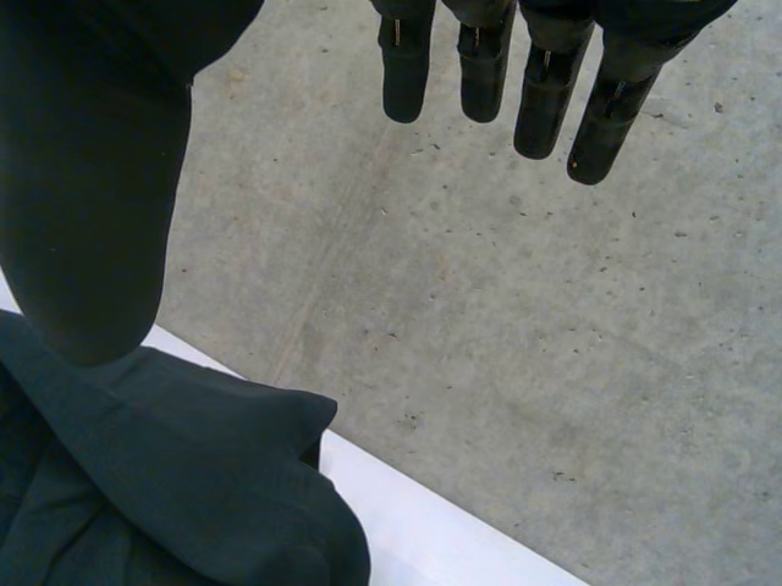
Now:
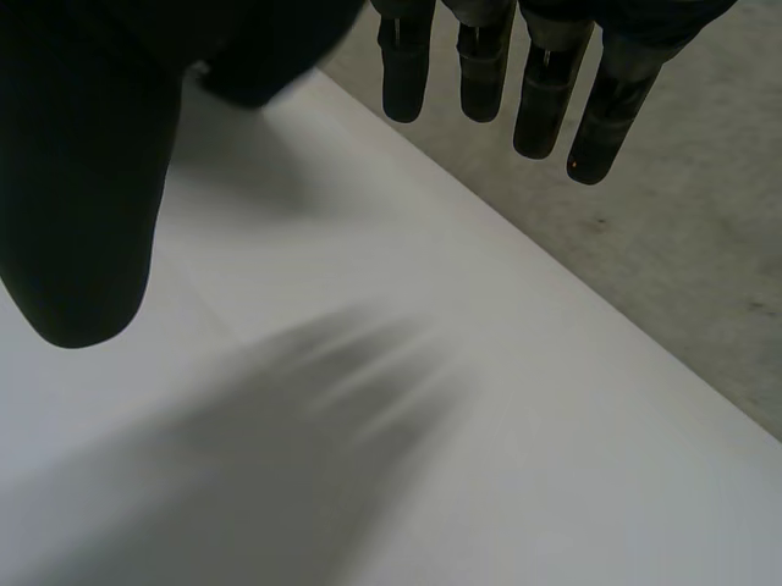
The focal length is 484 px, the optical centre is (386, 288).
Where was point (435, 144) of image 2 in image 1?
[246, 363]
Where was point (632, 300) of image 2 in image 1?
[458, 488]
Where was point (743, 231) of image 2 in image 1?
[529, 411]
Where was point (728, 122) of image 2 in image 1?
[491, 321]
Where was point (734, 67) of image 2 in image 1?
[482, 278]
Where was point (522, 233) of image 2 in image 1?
[345, 441]
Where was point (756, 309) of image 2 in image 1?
[559, 478]
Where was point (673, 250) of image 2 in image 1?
[480, 436]
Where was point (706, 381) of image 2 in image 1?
[541, 554]
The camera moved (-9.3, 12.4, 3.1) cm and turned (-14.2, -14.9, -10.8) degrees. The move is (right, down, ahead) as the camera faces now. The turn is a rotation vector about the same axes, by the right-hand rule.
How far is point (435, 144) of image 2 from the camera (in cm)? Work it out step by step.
Same point in image 1: (246, 363)
Lens distortion: small
With the camera's turn undone = (246, 363) rotated by (14.2, 14.9, 10.8) degrees = (376, 227)
Disparity in y = 227 − 144 = 83 px
Pixels from centre = 227 − 288 = -61 px
Depth = (focal length × move down − pixels from centre × move ahead) ÷ disparity = (484 × 12.4 − (-61) × 3.1) ÷ 83 = (6001.6 − (-189.1)) ÷ 83 = 6190.7 ÷ 83 = 74.6 cm
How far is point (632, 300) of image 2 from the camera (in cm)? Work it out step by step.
Same point in image 1: (458, 488)
Lens distortion: small
With the camera's turn undone = (458, 488) rotated by (14.2, 14.9, 10.8) degrees = (556, 388)
Disparity in y = 388 − 300 = 88 px
Pixels from centre = 388 − 288 = 100 px
Depth = (focal length × move down − pixels from centre × move ahead) ÷ disparity = (484 × 12.4 − 100 × 3.1) ÷ 88 = (6001.6 − 310) ÷ 88 = 5691.6 ÷ 88 = 64.7 cm
